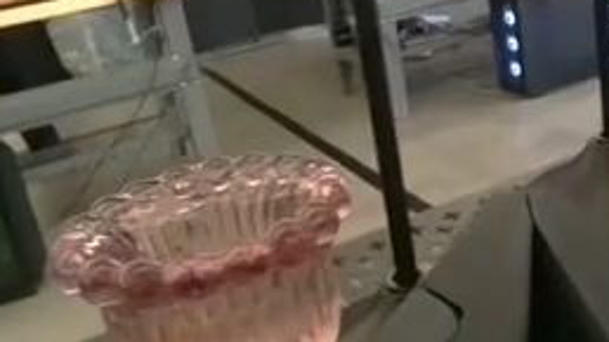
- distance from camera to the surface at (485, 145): 2.91 m.
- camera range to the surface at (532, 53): 3.26 m.
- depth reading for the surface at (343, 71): 4.02 m.
